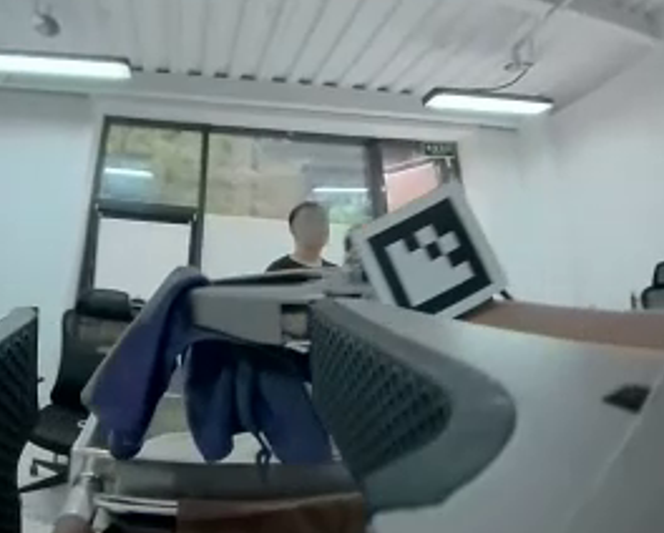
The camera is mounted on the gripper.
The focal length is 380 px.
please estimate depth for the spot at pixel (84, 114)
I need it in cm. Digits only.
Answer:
260.9
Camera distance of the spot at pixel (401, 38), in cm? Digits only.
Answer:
262.4
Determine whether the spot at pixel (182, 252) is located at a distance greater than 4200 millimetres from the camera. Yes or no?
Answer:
no
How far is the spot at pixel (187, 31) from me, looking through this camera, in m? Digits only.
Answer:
2.174
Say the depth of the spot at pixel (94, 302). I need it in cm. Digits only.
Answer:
206.0
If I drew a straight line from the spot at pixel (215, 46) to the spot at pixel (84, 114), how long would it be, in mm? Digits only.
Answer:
1374
